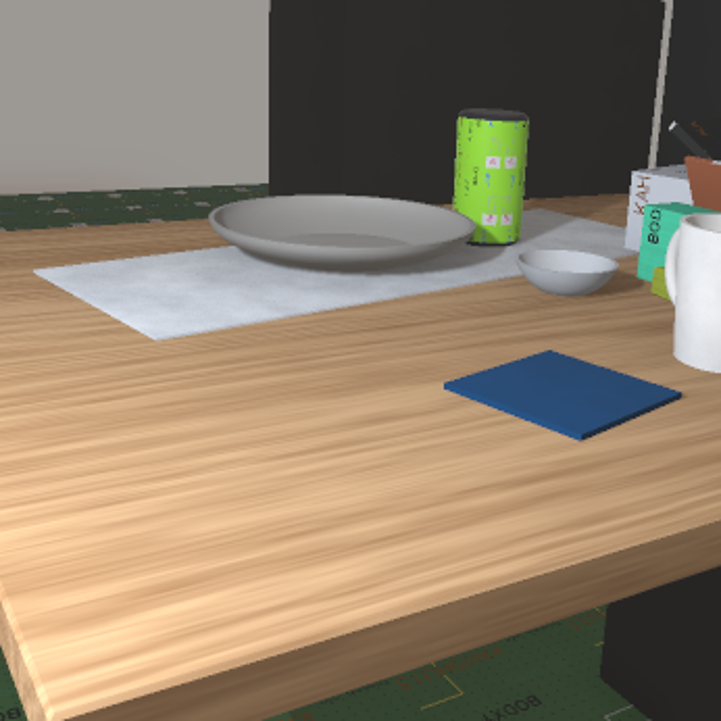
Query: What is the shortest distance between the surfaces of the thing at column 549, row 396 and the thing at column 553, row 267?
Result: 5 inches
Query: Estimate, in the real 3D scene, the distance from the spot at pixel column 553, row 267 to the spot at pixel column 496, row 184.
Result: 5 inches
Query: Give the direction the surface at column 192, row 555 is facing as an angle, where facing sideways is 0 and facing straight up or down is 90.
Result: 90 degrees
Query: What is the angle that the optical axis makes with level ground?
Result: 19 degrees
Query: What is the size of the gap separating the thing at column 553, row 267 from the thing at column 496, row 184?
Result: 4 inches
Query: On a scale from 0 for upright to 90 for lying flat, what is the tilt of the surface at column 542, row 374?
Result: 90 degrees
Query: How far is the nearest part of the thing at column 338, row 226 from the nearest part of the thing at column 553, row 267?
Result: 2 inches
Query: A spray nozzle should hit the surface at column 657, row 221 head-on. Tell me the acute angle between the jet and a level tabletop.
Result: 1 degree
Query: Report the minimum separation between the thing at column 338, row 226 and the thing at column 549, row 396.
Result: 7 inches
